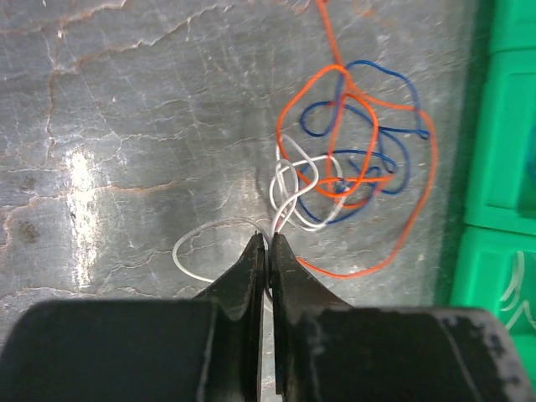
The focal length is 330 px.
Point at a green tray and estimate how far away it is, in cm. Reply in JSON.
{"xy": [501, 193], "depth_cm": 22.3}
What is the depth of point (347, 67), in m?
0.214
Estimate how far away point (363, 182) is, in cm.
23.0
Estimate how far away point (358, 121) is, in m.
0.222
